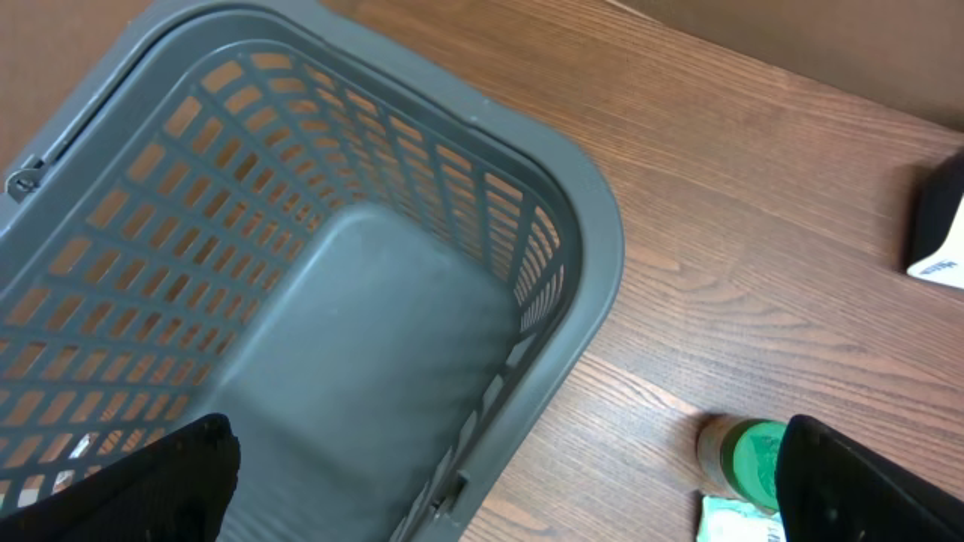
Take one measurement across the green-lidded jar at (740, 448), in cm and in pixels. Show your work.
Physical size ≈ 5.9 cm
Endpoints: (736, 496), (743, 419)
Size in the image = sqrt((743 - 736)^2 + (496 - 419)^2) = 77 px
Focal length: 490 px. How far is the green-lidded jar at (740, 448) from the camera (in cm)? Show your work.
Depth = focal length * physical size / size in the image = 490 * 5.9 / 77 = 37.5 cm
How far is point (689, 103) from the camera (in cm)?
53.8
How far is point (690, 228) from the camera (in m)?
0.506
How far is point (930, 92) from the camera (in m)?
0.485
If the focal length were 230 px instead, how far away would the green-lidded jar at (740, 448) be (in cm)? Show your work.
Depth = focal length * physical size / size in the image = 230 * 5.9 / 77 = 17.6 cm
